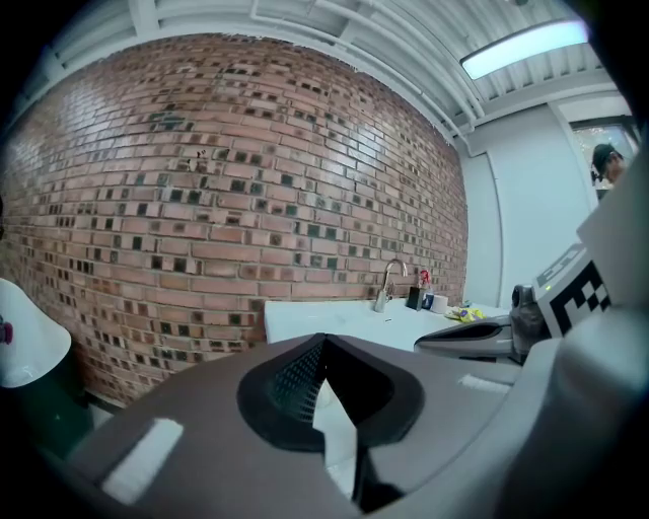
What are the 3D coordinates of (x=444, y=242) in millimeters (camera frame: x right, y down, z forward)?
(968, -132, 1037)

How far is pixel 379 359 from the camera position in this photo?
6.4 cm

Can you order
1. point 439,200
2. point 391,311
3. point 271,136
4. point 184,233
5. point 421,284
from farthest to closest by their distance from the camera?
point 439,200, point 421,284, point 391,311, point 271,136, point 184,233

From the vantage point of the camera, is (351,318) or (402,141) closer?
(351,318)

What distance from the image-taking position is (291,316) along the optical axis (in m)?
0.502

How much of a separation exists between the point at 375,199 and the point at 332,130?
1.345 feet

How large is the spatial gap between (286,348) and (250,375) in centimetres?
2.9

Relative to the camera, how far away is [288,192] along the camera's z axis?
55.3 cm

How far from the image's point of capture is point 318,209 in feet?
1.988

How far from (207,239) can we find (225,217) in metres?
0.100

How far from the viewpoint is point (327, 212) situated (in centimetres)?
61.9

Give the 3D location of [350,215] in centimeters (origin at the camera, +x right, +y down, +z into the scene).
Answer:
(11.8, -19.7, 66.5)

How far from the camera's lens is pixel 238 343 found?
0.496 m

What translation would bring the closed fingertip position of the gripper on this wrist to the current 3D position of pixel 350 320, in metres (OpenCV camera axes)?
(0.094, 0.186, 0.453)

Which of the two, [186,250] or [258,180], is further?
[258,180]

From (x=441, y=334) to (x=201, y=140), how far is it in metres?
0.852

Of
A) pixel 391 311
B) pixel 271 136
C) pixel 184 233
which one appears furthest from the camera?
pixel 391 311

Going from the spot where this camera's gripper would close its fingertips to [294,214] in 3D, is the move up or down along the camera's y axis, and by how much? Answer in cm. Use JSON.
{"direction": "up", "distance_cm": 22.6}

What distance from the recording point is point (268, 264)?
53.6cm

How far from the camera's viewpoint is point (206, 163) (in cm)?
42.3

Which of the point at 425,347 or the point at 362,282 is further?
the point at 362,282

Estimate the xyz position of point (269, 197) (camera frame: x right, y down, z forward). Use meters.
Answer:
(-0.203, -0.230, 0.526)

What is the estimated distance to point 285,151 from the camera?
0.538 metres

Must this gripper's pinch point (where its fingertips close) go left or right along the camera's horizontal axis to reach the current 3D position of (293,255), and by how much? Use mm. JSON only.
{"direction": "left", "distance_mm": 123}

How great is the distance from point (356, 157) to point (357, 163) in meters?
0.035

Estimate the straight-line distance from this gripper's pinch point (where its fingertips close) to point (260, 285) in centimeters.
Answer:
48.2

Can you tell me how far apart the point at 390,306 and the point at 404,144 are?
3.484 feet
